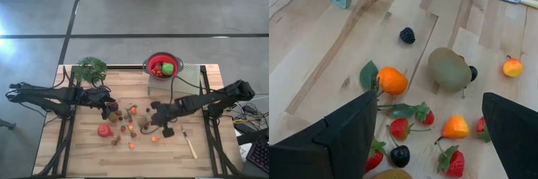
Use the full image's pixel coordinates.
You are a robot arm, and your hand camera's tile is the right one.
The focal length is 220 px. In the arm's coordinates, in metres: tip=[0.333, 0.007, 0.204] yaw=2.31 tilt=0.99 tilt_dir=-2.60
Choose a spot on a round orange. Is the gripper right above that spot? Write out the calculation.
Round orange: at (392, 80)
Going straight down, the gripper lands at: (375, 164)
Error right in the image ≈ 0.009 m
Error up in the image ≈ 0.097 m
Image right, in the arm's axes = (cos(yaw), sin(yaw)) = (cos(2.31), sin(2.31)) = (-0.674, 0.739)
Image up, in the arm's axes = (-sin(yaw), cos(yaw)) = (-0.739, -0.674)
Move = error right × image right + error up × image up = 0.009 × (-0.674, 0.739) + 0.097 × (-0.739, -0.674) = (-0.078, -0.059) m
New position = tip + move = (0.333, 0.007) + (-0.078, -0.059) = (0.255, -0.052) m
Length of the move = √((-0.078)² + (-0.059)²) = 0.098 m
Lined up (within 0.02 m)? 0.098 ≥ 0.02, so no
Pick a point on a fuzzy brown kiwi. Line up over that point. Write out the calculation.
Fuzzy brown kiwi: at (449, 69)
Going straight down, the gripper lands at: (375, 164)
Error right in the image ≈ 0.089 m
Error up in the image ≈ 0.124 m
Image right, in the arm's axes = (cos(yaw), sin(yaw)) = (cos(2.31), sin(2.31)) = (-0.674, 0.739)
Image up, in the arm's axes = (-sin(yaw), cos(yaw)) = (-0.739, -0.674)
Move = error right × image right + error up × image up = 0.089 × (-0.674, 0.739) + 0.124 × (-0.739, -0.674) = (-0.152, -0.018) m
New position = tip + move = (0.333, 0.007) + (-0.152, -0.018) = (0.181, -0.011) m
Length of the move = √((-0.152)² + (-0.018)²) = 0.153 m
Lined up already (within 0.02 m)? 0.153 ≥ 0.02, so no
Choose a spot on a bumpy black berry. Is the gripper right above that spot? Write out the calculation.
Bumpy black berry: at (407, 34)
Going straight down, the gripper lands at: (375, 164)
Error right in the image ≈ 0.031 m
Error up in the image ≈ 0.193 m
Image right, in the arm's axes = (cos(yaw), sin(yaw)) = (cos(2.31), sin(2.31)) = (-0.674, 0.739)
Image up, in the arm's axes = (-sin(yaw), cos(yaw)) = (-0.739, -0.674)
Move = error right × image right + error up × image up = 0.031 × (-0.674, 0.739) + 0.193 × (-0.739, -0.674) = (-0.164, -0.107) m
New position = tip + move = (0.333, 0.007) + (-0.164, -0.107) = (0.169, -0.100) m
Length of the move = √((-0.164)² + (-0.107)²) = 0.196 m
Lined up (within 0.02 m)? 0.196 ≥ 0.02, so no
